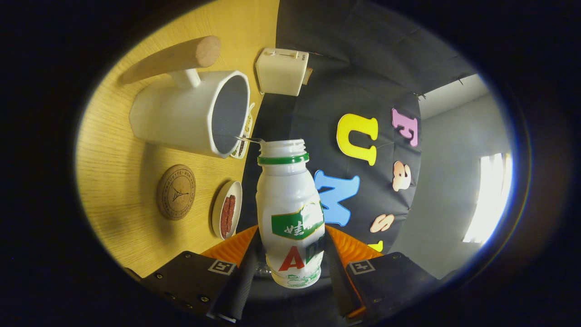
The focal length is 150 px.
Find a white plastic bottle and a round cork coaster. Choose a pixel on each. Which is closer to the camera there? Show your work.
White plastic bottle: pixel (291, 221), depth ≈ 9.8 cm
Round cork coaster: pixel (176, 186), depth ≈ 15.9 cm
Comparison: 9.8 < 15.9
Closer: white plastic bottle
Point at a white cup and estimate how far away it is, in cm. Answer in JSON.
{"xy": [186, 117], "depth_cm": 8.0}
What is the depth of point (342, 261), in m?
0.08
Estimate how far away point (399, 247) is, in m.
0.84
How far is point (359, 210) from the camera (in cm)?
75.2
